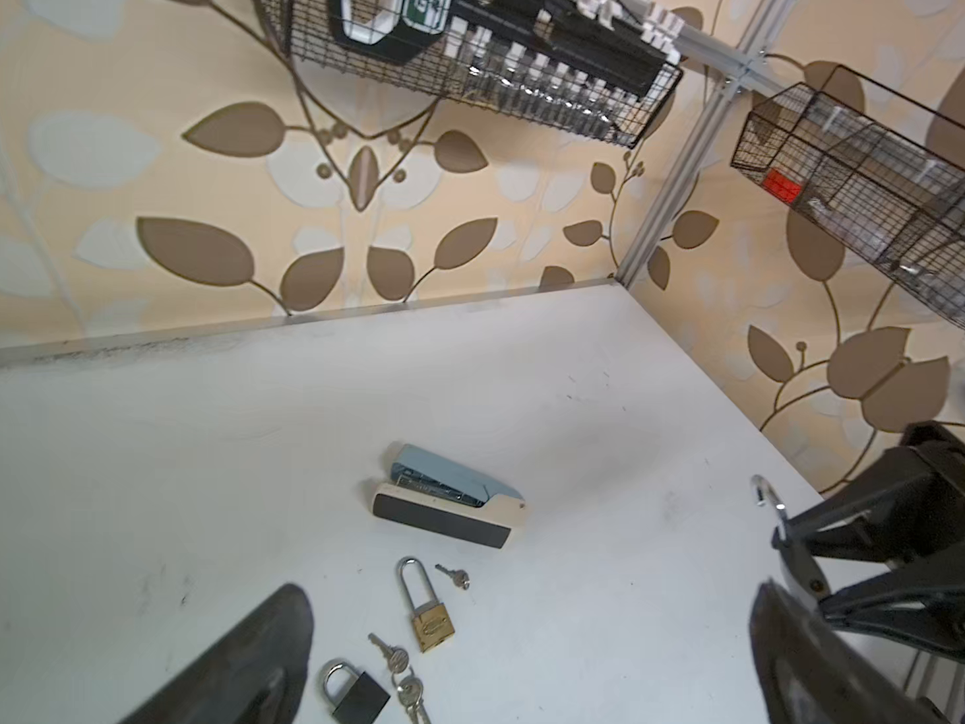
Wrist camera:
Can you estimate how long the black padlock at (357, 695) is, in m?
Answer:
roughly 0.054m
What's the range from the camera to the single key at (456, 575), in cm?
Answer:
roughly 42.6cm
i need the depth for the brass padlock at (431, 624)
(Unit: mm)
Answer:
roughly 382mm
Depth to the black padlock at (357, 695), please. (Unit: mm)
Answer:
roughly 332mm
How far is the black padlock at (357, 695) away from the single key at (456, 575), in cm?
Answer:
roughly 11.7cm
